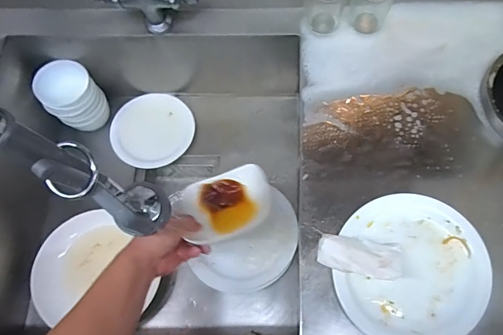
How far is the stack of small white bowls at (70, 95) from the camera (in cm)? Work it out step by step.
Edges: (48, 62), (98, 130)
True size ≈ 18.2 cm
Apparent size = √((98 − 48)² + (130 − 62)²) = 84 px
Focal length ≈ 360 px
Distance from the camera = focal length × true size ÷ apparent size = 360 × 18.2 ÷ 84 = 78.0 cm
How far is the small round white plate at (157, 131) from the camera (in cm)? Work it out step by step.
Edges: (109, 131), (195, 131)
True size ≈ 20.0 cm
Apparent size = 195 − 109 = 86 px
Distance from the camera = focal length × true size ÷ apparent size = 360 × 20.0 ÷ 86 = 83.7 cm
